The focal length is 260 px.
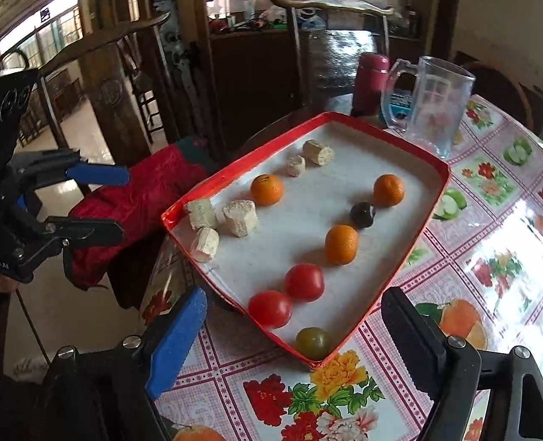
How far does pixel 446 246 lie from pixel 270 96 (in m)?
1.11

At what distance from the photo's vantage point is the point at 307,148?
0.32 meters

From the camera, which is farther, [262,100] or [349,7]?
[262,100]

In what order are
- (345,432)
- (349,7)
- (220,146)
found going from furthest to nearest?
(220,146), (349,7), (345,432)

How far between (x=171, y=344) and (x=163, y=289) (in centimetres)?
16.4

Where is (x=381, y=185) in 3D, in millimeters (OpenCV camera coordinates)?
(117, -38, 258)

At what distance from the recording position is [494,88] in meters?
1.00

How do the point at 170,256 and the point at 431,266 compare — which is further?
the point at 170,256

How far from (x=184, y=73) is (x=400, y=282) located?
119.7 cm

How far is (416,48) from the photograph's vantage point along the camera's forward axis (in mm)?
1110

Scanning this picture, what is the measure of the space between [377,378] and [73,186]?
2.31 meters

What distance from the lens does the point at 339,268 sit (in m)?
0.23

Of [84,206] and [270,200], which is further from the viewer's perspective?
[84,206]

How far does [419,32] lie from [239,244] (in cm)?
165.5

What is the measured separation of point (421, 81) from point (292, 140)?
0.20m

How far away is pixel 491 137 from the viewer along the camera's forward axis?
32.3 cm

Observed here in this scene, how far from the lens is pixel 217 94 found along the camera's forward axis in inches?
43.74

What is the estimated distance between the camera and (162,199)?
23.90 inches

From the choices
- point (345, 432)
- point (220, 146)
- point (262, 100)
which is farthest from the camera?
point (220, 146)

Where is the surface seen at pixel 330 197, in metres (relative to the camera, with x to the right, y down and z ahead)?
(0.066, -0.026, 0.285)

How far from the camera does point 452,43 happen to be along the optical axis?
1077mm

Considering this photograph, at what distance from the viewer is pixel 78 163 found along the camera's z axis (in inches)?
6.85

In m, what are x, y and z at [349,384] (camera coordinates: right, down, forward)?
(0.056, 0.123, 0.159)
